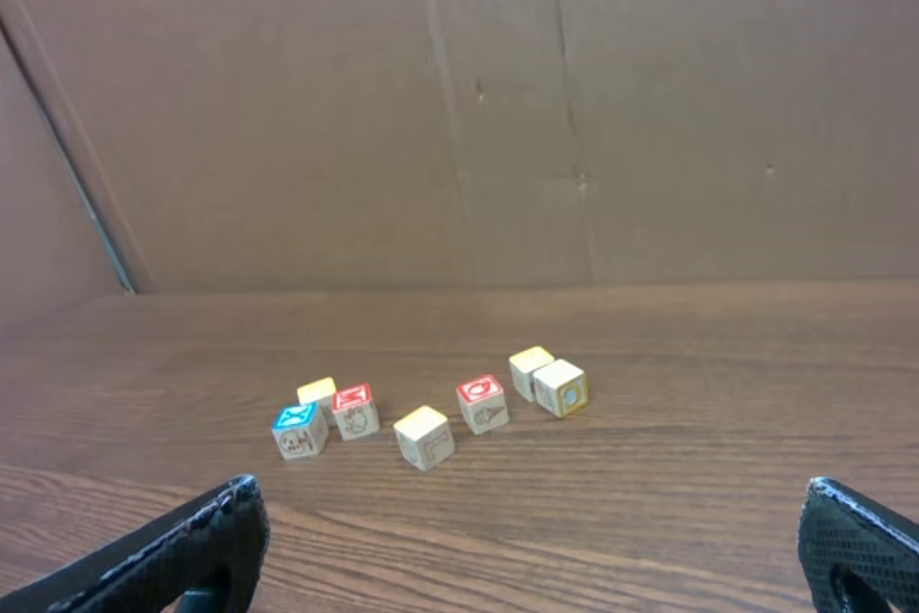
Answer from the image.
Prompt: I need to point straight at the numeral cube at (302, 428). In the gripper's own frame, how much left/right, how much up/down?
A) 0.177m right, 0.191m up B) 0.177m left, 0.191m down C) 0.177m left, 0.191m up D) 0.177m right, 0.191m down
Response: B

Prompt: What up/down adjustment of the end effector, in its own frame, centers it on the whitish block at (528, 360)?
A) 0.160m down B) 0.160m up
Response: A

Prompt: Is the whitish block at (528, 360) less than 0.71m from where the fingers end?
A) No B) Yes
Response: B

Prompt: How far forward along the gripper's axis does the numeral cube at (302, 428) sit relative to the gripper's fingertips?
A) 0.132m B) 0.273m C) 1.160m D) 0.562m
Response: B

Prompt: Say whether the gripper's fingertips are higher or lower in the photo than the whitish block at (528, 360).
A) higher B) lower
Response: B

